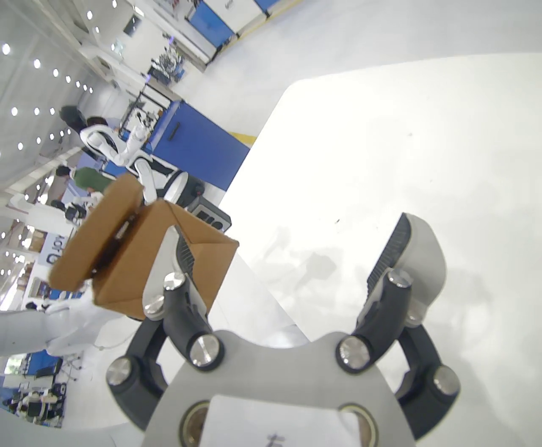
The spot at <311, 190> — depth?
47.8 centimetres.

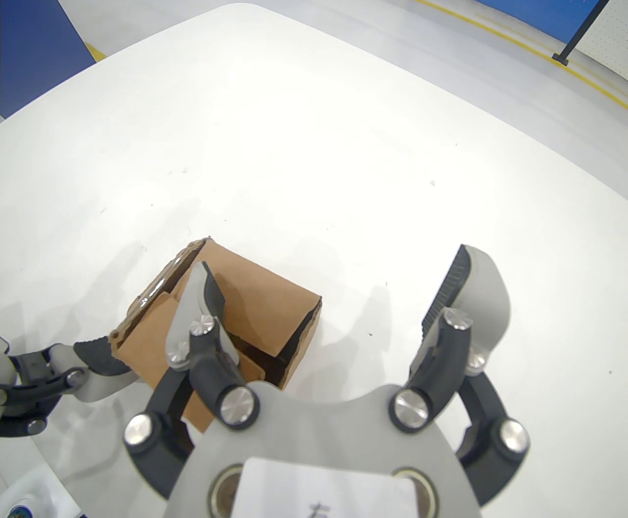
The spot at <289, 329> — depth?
12.1 centimetres.

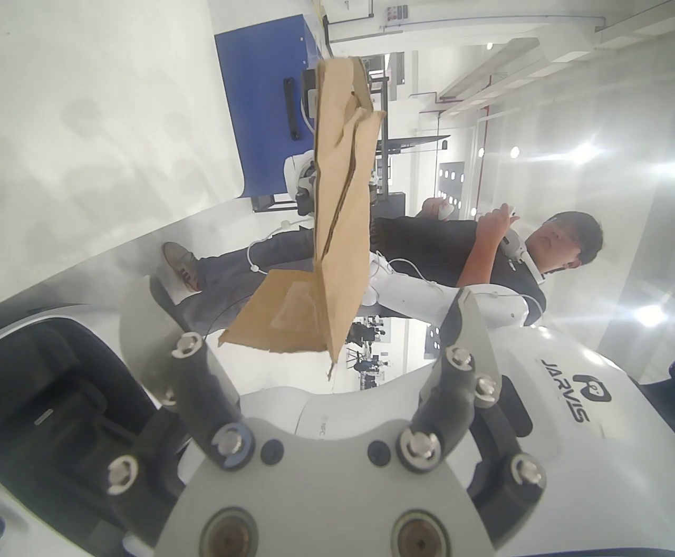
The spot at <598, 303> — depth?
363.2 centimetres.

